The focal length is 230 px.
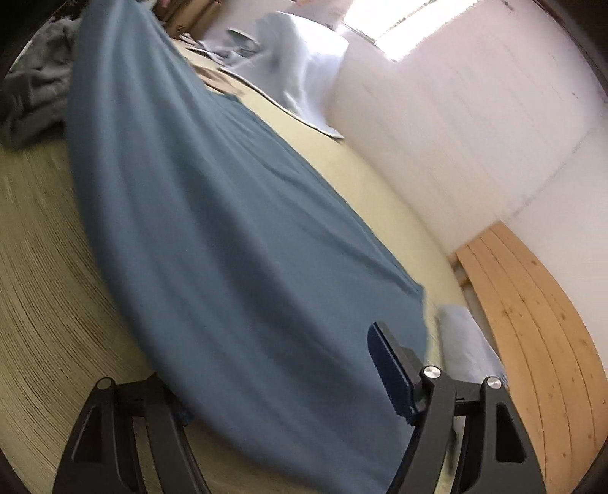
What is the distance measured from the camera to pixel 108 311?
0.234 feet

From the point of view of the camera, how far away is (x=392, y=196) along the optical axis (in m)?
0.796

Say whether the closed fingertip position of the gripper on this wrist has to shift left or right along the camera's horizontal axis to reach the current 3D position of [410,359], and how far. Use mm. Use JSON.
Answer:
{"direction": "right", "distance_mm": 43}

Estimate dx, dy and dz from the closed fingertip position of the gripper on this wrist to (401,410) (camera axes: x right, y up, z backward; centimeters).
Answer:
(3.5, -1.6, 6.3)

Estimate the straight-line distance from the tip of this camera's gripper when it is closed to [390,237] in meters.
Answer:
0.334

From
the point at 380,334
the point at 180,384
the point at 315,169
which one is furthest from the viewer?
the point at 315,169

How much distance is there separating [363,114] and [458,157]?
574 mm

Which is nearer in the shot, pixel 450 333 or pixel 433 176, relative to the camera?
pixel 450 333

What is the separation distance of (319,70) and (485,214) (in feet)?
3.924

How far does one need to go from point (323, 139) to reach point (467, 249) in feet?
3.779

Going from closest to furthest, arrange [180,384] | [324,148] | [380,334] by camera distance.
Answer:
1. [180,384]
2. [380,334]
3. [324,148]

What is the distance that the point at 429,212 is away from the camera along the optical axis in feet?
3.868

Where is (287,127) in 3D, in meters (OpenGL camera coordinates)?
(-0.024, 0.272, -0.410)

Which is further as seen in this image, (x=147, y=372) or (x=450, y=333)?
(x=450, y=333)

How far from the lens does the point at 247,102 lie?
35.8 centimetres

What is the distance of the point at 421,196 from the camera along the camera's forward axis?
3.762ft

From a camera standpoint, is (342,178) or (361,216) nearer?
(361,216)

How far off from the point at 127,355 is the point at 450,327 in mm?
456

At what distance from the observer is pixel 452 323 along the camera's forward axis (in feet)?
1.186

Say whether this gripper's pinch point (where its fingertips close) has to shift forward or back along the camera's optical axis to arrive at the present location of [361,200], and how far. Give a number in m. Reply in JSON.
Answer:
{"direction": "forward", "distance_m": 0.292}

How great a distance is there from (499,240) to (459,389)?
4.612ft

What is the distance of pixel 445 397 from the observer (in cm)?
5.6

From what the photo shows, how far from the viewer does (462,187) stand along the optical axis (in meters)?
1.044

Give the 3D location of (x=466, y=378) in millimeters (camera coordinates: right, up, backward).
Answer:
(247, -169, -251)

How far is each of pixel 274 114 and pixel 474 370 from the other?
59.6cm

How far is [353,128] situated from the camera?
106.0cm

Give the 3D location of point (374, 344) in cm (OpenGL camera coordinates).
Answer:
(3.4, -3.6, -9.8)
